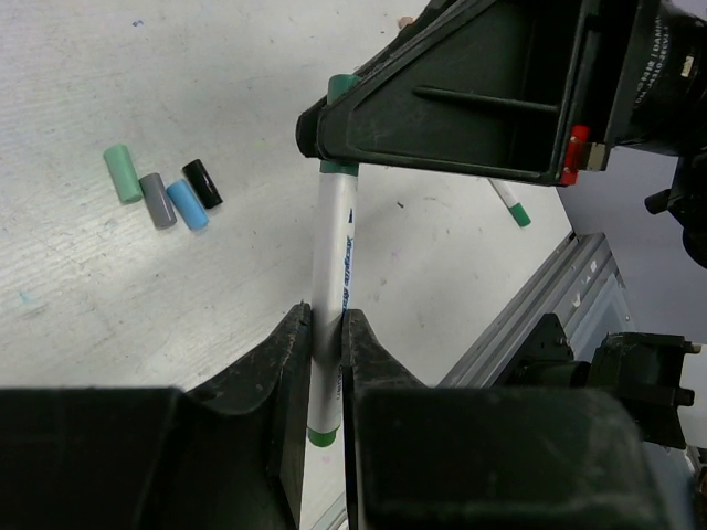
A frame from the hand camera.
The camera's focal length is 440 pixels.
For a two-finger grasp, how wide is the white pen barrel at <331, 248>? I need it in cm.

Approx. 1.2 centimeters.

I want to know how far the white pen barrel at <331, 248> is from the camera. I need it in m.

Approx. 0.140 meters.

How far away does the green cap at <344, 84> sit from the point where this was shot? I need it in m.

Approx. 0.131 meters.

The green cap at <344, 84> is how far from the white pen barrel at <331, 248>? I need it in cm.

Approx. 5.0 centimeters.

